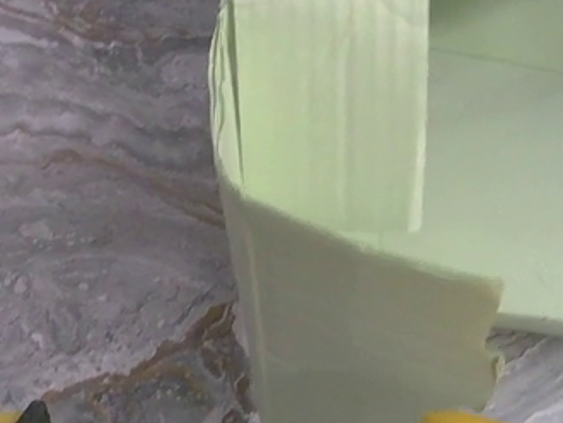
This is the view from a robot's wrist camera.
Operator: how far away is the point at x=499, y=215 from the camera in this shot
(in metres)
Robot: 0.249 metres
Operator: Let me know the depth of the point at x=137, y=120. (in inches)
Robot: 9.8 inches
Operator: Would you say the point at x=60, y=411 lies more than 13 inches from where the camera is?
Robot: no
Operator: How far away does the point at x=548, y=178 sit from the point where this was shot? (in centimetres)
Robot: 26.8 centimetres
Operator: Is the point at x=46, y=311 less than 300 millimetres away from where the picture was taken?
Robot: yes
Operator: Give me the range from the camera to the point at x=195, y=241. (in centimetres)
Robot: 21.6 centimetres
